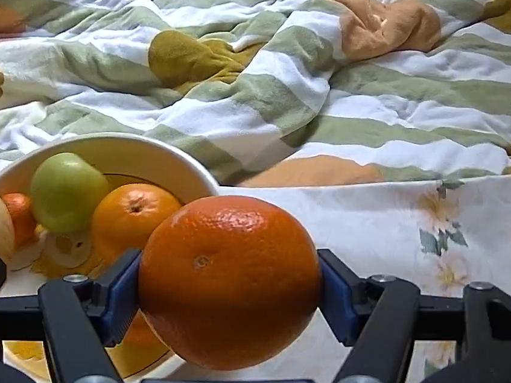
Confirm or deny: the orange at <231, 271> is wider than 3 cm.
yep
